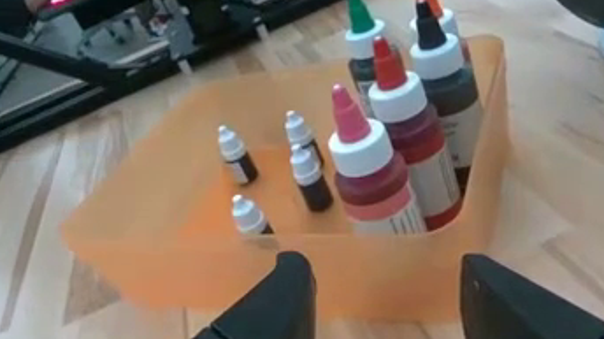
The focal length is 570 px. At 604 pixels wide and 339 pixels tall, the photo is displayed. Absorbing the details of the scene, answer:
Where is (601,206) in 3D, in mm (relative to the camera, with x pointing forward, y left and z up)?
(298, -162, -20)

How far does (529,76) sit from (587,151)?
0.109 m

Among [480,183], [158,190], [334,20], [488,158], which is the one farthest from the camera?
[334,20]

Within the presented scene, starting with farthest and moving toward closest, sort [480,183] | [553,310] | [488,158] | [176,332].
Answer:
[176,332] → [488,158] → [480,183] → [553,310]

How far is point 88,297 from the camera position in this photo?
406 millimetres

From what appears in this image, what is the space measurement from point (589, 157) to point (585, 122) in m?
0.039

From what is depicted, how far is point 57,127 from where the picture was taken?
73.6 cm

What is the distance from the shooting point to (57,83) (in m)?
0.804

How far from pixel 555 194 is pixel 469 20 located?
0.926 feet

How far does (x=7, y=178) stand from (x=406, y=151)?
20.91 inches

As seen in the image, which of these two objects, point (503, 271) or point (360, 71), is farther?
point (360, 71)

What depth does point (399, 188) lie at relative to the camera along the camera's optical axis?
0.261 meters

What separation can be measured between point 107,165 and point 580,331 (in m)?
0.559

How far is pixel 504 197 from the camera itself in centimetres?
33.2

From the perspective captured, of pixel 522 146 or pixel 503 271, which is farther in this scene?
pixel 522 146

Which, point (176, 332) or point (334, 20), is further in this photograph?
point (334, 20)

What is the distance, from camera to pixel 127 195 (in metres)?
0.391

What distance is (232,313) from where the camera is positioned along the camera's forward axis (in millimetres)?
81

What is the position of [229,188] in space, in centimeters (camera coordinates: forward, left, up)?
(45.6, 5.7, -1.5)

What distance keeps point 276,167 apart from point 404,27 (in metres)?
0.239

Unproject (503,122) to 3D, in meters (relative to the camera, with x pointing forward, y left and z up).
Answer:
(0.340, -0.123, 0.029)

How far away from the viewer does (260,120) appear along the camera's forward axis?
479 millimetres

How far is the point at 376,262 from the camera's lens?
25.9cm
